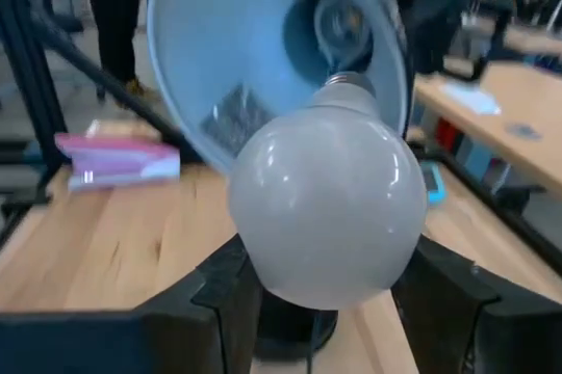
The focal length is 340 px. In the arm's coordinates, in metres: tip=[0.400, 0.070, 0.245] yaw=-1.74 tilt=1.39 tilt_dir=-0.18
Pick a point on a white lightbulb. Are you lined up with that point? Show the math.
White lightbulb: at (328, 203)
Spot straight below the gripper: below the picture
Error right in the picture ≈ -0.005 m
Error up in the picture ≈ -0.024 m (as if seen from straight overhead; perspective puts the point's pixel above the landing spot)
Picture right, in the arm's axes = (cos(yaw), sin(yaw)) = (cos(-1.74), sin(-1.74)) = (-0.168, -0.986)
Picture up, in the arm's axes = (-sin(yaw), cos(yaw)) = (0.986, -0.168)
Move = error right * picture right + error up * picture up = -0.005 * (-0.168, -0.986) + (-0.024) * (0.986, -0.168) = (-0.023, 0.009) m
New position = tip + move = (0.400, 0.070) + (-0.023, 0.009) = (0.377, 0.079) m
Length of the move = sqrt((-0.023)^2 + 0.009^2) = 0.025 m
Lined up (within 0.02 m)? 0.025 >= 0.02, so no
